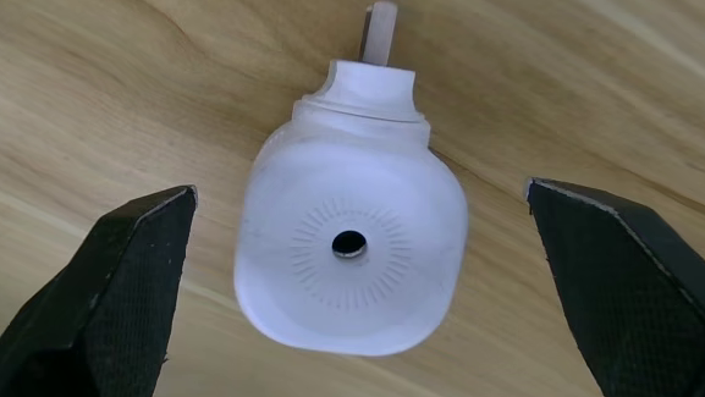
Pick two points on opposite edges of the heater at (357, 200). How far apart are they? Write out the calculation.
Actual size ≈ 8.8 cm
Edge pixels: (334, 352), (389, 3)
Size in pixels = √((389 − 334)² + (352 − 3)²) = 353 px
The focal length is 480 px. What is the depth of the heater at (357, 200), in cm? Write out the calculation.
Depth = focal length × actual size / size in pixels = 480 × 8.8 / 353 = 12.0 cm
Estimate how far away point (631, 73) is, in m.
0.147
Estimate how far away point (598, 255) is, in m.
0.077
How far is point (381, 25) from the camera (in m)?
0.125
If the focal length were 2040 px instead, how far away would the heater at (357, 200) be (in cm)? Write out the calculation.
Depth = focal length × actual size / size in pixels = 2040 × 8.8 / 353 = 50.9 cm
